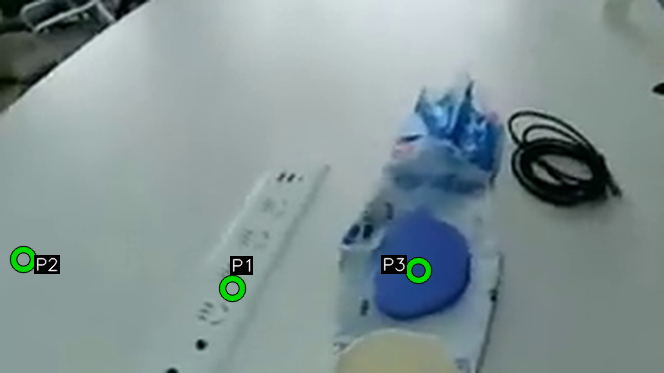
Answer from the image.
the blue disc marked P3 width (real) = 0.079 m
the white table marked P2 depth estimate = 0.436 m
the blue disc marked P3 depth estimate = 0.386 m
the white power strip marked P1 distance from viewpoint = 0.402 m
